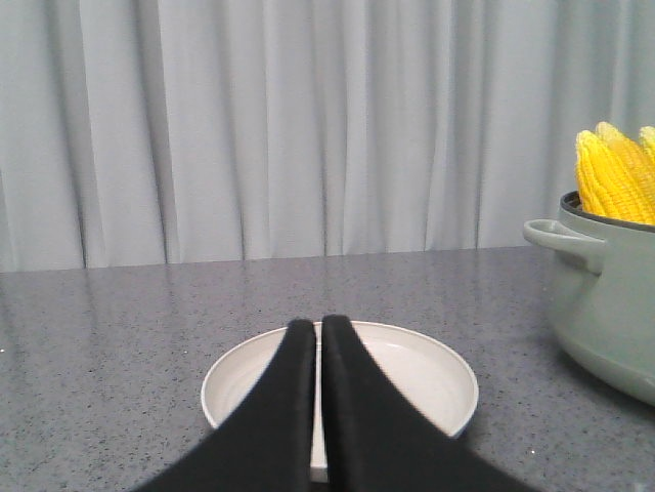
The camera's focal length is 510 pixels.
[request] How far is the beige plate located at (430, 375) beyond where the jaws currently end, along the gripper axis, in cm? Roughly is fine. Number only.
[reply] 22
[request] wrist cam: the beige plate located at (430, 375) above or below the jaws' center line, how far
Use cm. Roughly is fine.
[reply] down by 18
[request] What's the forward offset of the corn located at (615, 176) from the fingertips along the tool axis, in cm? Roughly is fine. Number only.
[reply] 29
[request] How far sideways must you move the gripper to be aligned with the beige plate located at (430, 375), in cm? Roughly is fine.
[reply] right by 9
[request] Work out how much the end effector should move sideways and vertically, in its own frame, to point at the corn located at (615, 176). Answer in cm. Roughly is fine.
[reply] right by 25 / down by 5
